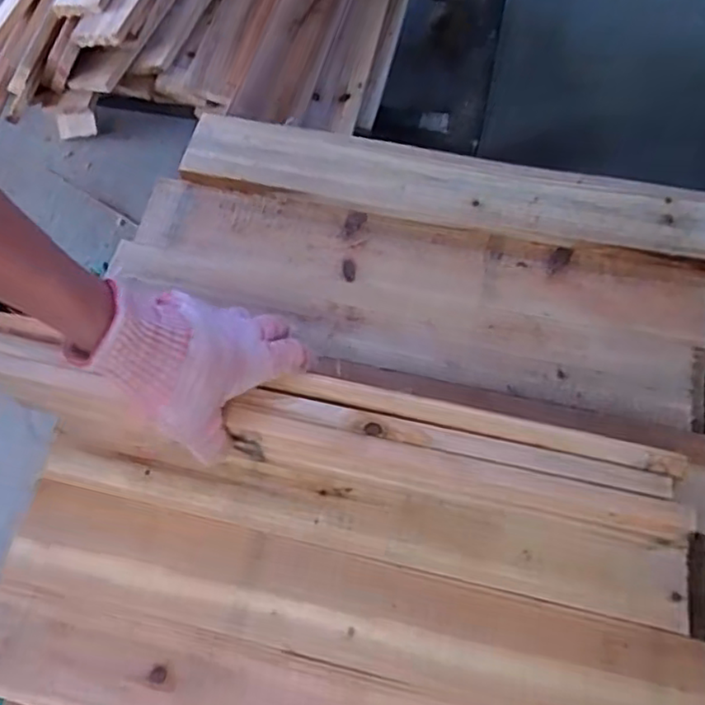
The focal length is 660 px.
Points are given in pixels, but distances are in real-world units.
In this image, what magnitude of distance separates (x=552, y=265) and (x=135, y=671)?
0.449 metres

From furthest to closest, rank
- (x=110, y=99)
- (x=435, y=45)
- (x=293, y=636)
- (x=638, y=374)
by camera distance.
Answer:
(x=435, y=45)
(x=110, y=99)
(x=638, y=374)
(x=293, y=636)

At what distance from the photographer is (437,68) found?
98.8 cm

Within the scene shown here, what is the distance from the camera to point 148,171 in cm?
115.6

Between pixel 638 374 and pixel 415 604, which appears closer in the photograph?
pixel 415 604

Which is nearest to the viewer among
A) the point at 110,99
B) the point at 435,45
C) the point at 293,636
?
the point at 293,636

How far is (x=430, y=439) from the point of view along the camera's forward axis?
0.448 meters

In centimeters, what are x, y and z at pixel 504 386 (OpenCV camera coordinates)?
(12.1, 2.6, 53.2)

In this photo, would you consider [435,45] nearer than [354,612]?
No

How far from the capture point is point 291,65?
976 millimetres

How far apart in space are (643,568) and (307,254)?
357 mm

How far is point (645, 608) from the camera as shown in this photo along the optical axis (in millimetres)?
475

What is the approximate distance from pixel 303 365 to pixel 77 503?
0.208m

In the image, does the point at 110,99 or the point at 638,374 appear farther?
the point at 110,99

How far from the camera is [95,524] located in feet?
1.651

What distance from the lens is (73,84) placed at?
838 mm

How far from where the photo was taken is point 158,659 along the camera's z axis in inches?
18.50

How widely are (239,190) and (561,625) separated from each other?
1.432 feet

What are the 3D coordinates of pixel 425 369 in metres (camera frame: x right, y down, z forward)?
(0.058, 0.013, 0.535)

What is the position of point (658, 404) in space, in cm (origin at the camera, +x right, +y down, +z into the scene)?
(23.7, 3.9, 52.0)

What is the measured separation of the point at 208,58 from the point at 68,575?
2.423 ft

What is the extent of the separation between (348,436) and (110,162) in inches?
36.12

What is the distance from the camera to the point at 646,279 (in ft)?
1.845
